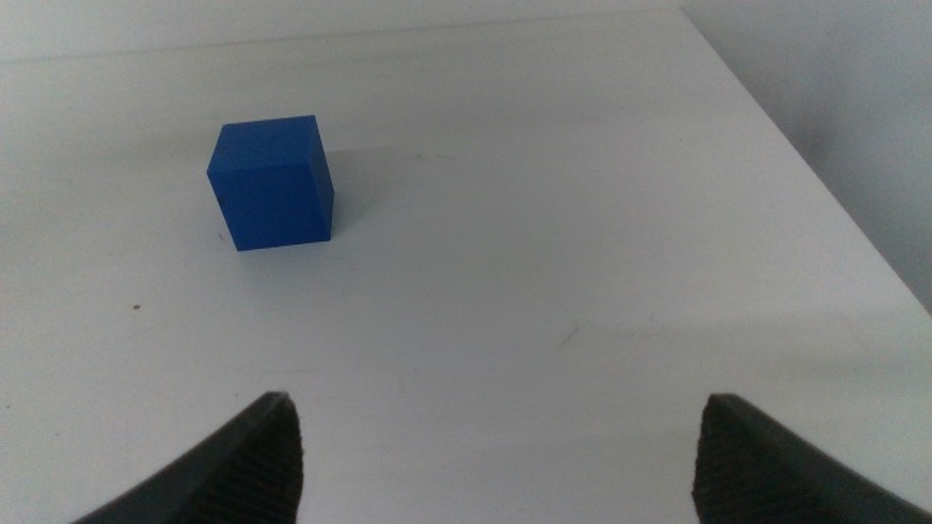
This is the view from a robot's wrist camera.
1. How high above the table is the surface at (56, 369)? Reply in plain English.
It's 0.000 meters up.
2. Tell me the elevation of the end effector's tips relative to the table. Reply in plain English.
The drop is 0.126 meters.
